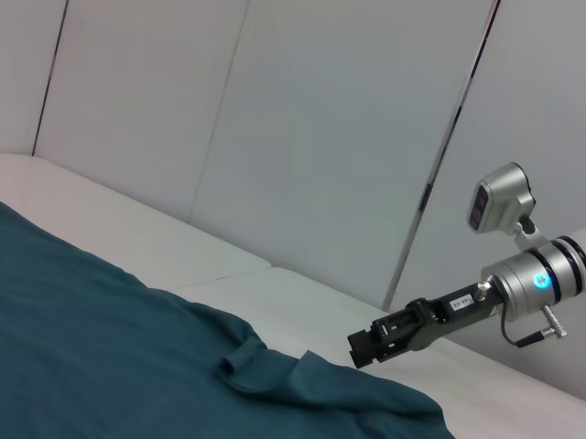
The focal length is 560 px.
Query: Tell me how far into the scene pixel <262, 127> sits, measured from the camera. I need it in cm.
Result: Along the camera's viewing axis, pixel <262, 127> is 88.7 cm out.
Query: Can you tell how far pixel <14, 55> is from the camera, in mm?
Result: The camera is separated from pixel <14, 55> by 1002 mm.
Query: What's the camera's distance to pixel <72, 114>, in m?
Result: The z-distance from the camera to pixel <72, 114> is 1.056 m.
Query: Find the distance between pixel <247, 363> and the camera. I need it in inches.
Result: The camera is separated from pixel <247, 363> by 19.1 in.
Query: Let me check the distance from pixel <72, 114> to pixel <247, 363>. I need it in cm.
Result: A string stretched from pixel <72, 114> to pixel <247, 363> would measure 75.3 cm.
